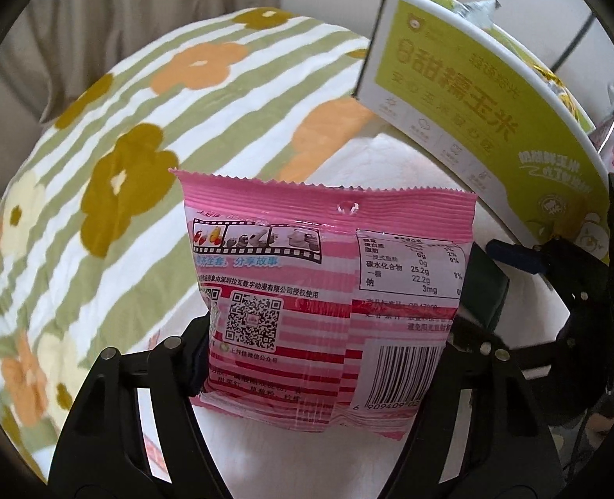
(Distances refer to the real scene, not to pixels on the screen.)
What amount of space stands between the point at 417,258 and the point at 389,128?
0.171 m

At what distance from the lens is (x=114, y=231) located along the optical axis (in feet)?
1.030

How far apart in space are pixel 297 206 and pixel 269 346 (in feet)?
0.171

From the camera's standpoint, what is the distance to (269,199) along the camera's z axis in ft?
0.300

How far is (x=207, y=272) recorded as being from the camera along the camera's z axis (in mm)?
83

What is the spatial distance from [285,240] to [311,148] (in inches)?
13.24

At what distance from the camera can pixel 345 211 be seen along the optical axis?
0.299 feet

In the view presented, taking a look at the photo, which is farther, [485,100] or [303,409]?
[485,100]

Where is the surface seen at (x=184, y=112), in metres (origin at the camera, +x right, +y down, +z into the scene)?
(-0.265, -0.291, 0.407)

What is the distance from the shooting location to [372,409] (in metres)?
0.071

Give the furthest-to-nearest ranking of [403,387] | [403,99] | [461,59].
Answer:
[403,99]
[461,59]
[403,387]

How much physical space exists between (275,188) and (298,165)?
29.7 cm

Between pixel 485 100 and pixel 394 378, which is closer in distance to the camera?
pixel 394 378

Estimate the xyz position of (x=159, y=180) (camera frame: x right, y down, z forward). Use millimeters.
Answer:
(-262, -118, 353)

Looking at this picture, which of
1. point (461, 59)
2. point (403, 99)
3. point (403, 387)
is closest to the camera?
point (403, 387)

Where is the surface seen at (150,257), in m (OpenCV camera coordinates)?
(-0.234, 0.016, 0.305)

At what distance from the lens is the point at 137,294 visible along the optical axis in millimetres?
282

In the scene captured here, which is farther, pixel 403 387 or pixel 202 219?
pixel 202 219

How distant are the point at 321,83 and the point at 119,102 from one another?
1.817 feet

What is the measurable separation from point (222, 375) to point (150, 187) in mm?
398

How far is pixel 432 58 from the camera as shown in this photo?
0.347 feet

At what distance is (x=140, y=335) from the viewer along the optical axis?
262mm

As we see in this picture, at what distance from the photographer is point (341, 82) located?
0.443 metres
